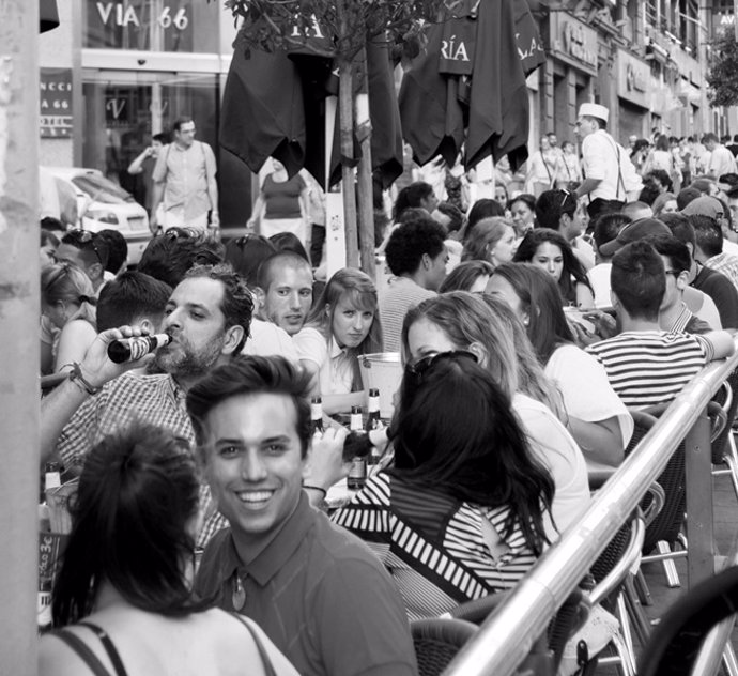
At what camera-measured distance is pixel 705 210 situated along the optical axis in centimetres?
1321

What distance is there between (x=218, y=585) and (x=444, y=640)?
0.45m

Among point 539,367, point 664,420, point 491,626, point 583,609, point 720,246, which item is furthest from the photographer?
point 720,246

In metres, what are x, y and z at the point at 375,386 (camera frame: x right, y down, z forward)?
(0.03, 0.18, 5.64)

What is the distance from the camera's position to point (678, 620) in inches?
82.7

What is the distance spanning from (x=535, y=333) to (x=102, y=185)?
45.8 ft

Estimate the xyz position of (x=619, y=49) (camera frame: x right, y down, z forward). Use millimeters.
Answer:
(7550, -8677, 46094)

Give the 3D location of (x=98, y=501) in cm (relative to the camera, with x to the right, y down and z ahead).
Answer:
(-40, 24, 224)

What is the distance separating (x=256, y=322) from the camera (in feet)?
21.0

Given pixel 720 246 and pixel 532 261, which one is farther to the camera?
pixel 720 246

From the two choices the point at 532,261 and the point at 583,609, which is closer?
the point at 583,609

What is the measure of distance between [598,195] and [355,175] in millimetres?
6260

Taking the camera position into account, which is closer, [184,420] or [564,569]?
[564,569]

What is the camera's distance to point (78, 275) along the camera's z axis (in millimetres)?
7035

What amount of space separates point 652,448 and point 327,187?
5.46 m

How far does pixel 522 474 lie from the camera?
136 inches

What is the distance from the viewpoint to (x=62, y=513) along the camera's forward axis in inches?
140

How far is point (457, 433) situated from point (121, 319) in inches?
78.2

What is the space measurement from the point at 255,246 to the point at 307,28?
118cm

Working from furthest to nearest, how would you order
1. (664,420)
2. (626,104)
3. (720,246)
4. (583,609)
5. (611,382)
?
(626,104)
(720,246)
(611,382)
(664,420)
(583,609)

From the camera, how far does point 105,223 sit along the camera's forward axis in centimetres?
1811

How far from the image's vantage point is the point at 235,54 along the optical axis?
342 inches

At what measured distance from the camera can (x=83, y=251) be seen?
28.4 ft
